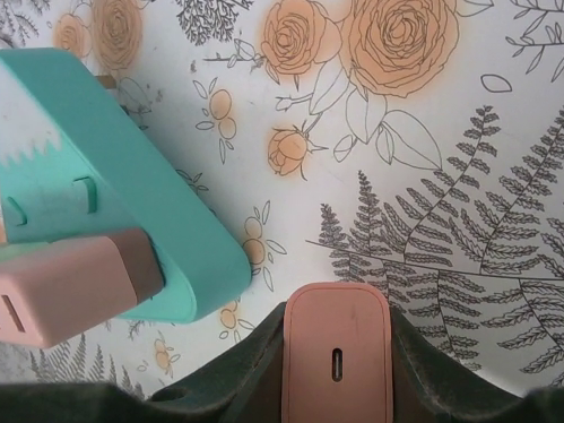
1. If you faced the camera, which of your ears, left or right, would be farther from the teal power strip @ (115, 214)?
Left
2. From the camera's view, which side of the pink plug @ (336, 374) should you push, right or left, to slide it away from the teal power strip @ (115, 214)?
Left
